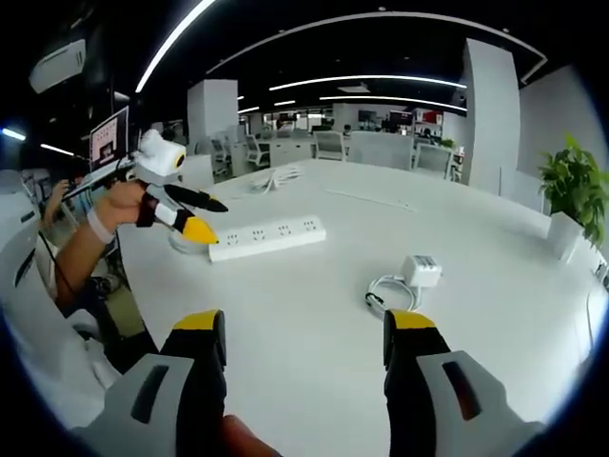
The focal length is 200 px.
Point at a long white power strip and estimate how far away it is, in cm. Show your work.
Pixel: (252, 240)
Endpoints: (209, 248), (322, 226)
Size in the image = sqrt((322 - 209)**2 + (248 - 226)**2) = 115 px
True size ~ 19.7 cm
Distance = focal length * true size / size in the image = 200 * 19.7 / 115 = 34.3 cm
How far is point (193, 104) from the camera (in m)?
3.561
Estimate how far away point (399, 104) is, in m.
4.123
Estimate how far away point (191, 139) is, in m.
3.936
